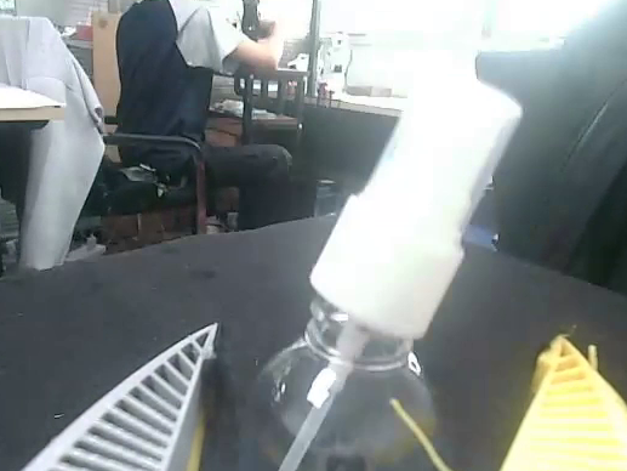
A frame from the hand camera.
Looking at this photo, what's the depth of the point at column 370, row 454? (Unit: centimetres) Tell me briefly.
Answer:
The estimated depth of the point at column 370, row 454 from the camera is 9.9 centimetres.
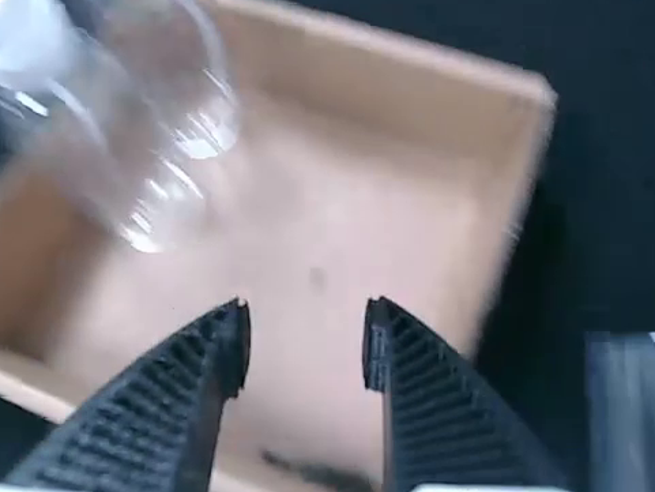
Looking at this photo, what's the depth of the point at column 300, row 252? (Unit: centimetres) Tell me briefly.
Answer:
The estimated depth of the point at column 300, row 252 from the camera is 23.4 centimetres.
